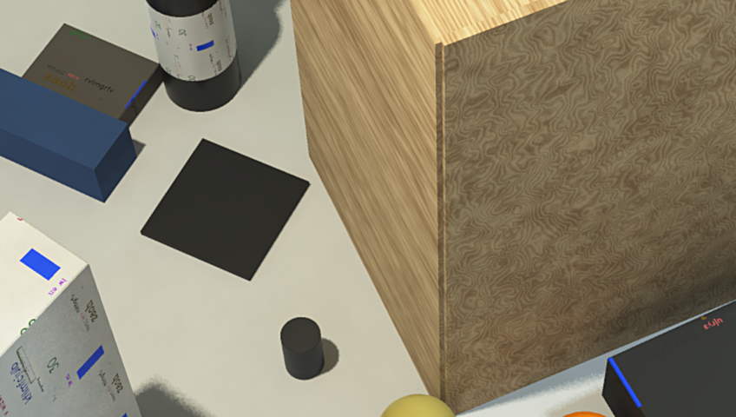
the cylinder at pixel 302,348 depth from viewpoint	117.4 cm
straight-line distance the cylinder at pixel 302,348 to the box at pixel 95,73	29.9 cm
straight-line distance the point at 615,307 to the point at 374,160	20.1 cm
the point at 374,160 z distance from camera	108.1 cm
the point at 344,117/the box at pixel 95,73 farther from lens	the box at pixel 95,73
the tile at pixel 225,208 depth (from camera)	128.0 cm
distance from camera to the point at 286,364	120.0 cm
